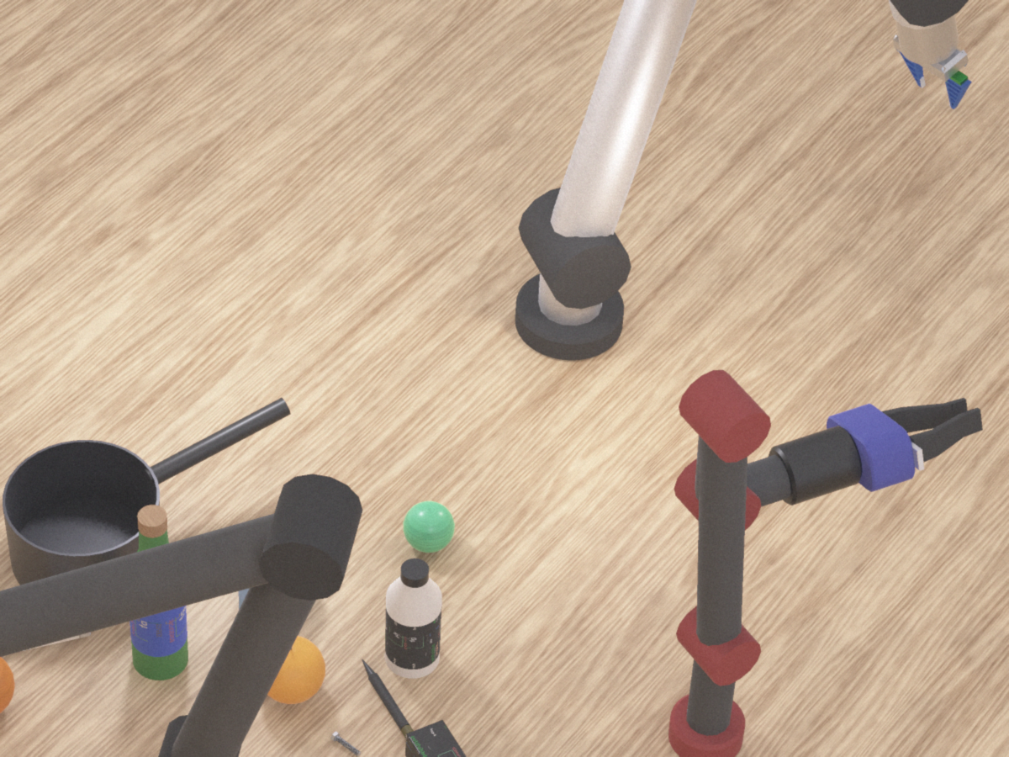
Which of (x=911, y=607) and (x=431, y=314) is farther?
(x=431, y=314)

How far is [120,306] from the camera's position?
3.849 m

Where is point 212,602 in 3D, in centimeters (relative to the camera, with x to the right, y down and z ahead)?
(-31.9, 24.5, 353.6)

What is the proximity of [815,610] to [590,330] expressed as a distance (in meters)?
0.461

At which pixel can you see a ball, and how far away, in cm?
(429, 526), 355.8 cm

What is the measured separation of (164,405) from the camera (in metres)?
3.739

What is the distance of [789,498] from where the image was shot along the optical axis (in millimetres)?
3247

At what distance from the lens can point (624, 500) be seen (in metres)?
3.664

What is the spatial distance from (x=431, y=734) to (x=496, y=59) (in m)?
1.137

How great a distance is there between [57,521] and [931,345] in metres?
1.057

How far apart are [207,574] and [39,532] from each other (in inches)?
30.75

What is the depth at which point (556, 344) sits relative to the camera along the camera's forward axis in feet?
12.450

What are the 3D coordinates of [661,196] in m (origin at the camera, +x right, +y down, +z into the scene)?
(0.195, -0.226, 4.022)

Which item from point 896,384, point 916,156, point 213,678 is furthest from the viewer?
point 916,156

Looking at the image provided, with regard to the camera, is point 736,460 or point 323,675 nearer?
point 736,460

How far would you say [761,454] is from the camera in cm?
372.3

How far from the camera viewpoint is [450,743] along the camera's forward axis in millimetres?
3365

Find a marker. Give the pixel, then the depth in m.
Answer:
(388, 701), 3.436 m

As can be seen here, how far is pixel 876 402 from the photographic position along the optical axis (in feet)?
12.428
